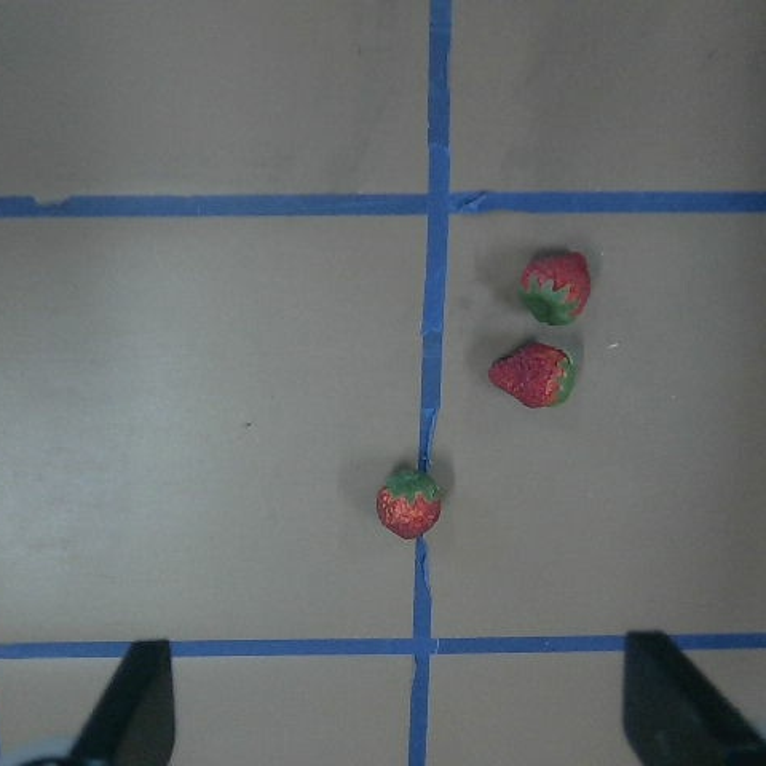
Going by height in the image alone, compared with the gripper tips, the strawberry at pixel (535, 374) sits higher.
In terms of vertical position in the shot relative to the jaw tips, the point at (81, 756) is further down.
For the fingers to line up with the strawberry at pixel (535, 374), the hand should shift 3 inches right.
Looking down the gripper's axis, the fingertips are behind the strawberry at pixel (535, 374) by 7 inches.
